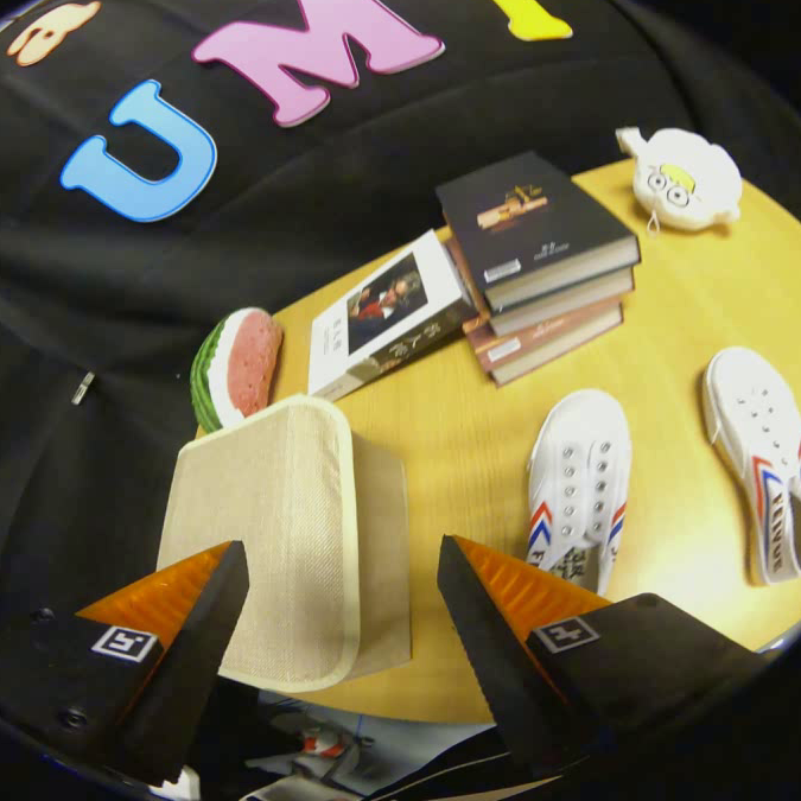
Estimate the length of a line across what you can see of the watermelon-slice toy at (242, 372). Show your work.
True size ≈ 14.7 cm
Edges: (192, 364), (274, 378)
Size in the image = √((274 − 192)² + (378 − 364)²) = 83 px
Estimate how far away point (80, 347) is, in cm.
95.6
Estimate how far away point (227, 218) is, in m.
0.73
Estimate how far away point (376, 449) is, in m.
0.39
